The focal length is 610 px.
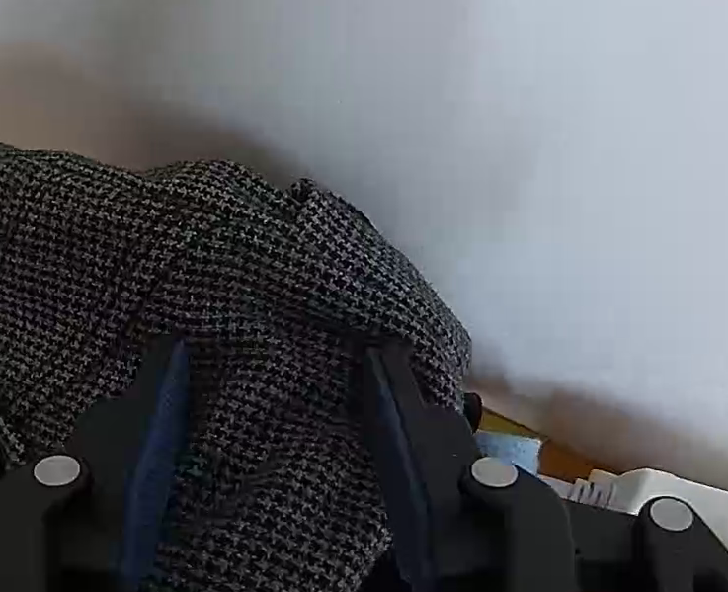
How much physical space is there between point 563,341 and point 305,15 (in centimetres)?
12.7

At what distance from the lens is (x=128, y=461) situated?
73 mm

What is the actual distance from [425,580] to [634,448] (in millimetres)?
181

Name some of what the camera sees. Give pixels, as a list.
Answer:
- pants [90,292]

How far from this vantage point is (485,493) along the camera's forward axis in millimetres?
72

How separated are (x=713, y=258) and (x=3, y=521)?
156 millimetres

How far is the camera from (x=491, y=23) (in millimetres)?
123

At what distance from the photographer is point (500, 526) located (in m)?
0.068

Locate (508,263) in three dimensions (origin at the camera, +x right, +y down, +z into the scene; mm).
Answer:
(43, -9, 179)

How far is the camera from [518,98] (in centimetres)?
13.5

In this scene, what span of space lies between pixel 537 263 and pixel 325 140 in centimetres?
7.2

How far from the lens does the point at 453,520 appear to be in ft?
0.231

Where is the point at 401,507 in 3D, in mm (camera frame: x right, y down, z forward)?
(5, 28, 77)

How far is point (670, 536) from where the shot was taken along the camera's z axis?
65 millimetres

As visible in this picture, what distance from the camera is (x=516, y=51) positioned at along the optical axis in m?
0.125
